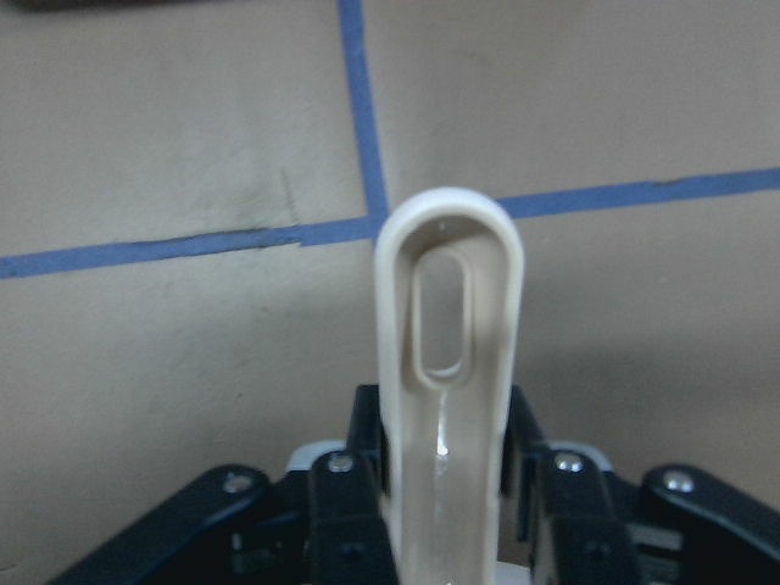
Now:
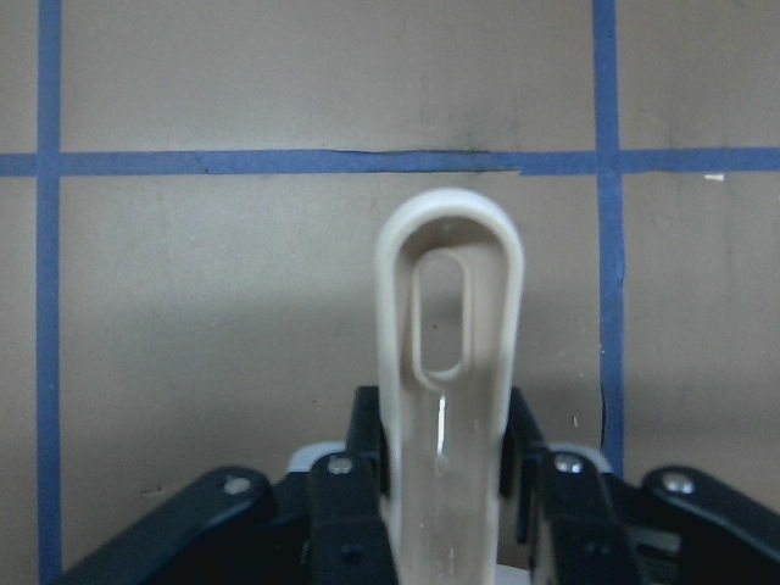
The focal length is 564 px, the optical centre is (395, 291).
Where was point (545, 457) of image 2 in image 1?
on the gripper
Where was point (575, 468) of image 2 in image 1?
on the gripper
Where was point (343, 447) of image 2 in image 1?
on the gripper
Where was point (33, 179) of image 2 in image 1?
out of view
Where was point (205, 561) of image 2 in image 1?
on the gripper
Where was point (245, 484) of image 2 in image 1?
on the gripper
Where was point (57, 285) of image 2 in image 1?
out of view
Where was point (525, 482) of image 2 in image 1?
on the gripper
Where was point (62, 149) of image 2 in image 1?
out of view
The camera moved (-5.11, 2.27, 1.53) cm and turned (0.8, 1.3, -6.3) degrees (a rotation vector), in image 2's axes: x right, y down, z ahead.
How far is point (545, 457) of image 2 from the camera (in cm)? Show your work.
Match in image 1: it moves with the camera, so can't triangulate
Depth by eye: about 11.2 cm
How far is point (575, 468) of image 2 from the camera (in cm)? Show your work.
Match in image 1: it moves with the camera, so can't triangulate
Depth by eye: about 10.6 cm
